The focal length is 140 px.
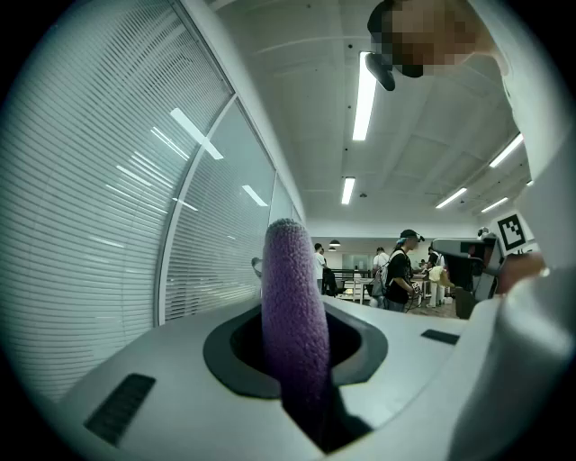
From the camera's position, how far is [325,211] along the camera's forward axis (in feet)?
16.123

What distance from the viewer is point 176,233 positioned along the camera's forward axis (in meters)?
0.555

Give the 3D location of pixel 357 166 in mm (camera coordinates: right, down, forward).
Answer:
(1861, -1727, 3368)

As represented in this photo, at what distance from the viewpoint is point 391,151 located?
2.648 meters

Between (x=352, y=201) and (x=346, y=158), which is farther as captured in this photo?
(x=352, y=201)

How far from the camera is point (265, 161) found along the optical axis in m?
1.507

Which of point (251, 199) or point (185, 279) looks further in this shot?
point (251, 199)

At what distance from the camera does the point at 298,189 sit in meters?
3.435

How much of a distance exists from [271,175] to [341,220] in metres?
3.690

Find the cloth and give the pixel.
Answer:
(294,329)

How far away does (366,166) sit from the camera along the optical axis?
330.9 cm

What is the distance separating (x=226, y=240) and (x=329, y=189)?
13.747 ft

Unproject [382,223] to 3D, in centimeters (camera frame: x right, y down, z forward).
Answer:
(323.6, -15.3, 429.6)

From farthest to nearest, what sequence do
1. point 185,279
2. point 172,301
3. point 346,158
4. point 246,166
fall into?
point 346,158 > point 246,166 > point 185,279 > point 172,301

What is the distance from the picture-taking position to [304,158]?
3.200 metres

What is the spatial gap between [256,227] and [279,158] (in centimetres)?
120.4

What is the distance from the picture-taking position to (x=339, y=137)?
2486mm

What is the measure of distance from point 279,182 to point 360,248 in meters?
4.983
